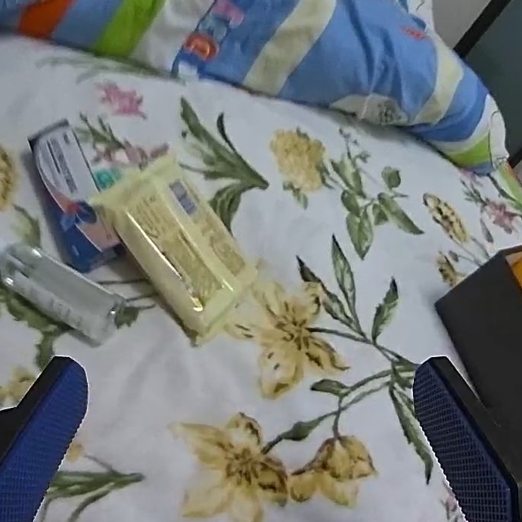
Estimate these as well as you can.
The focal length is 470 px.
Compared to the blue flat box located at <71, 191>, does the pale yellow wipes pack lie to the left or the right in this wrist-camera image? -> right
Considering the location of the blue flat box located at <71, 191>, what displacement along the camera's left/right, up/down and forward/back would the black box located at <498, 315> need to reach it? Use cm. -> left: 41.7; up: 12.4; back: 7.0
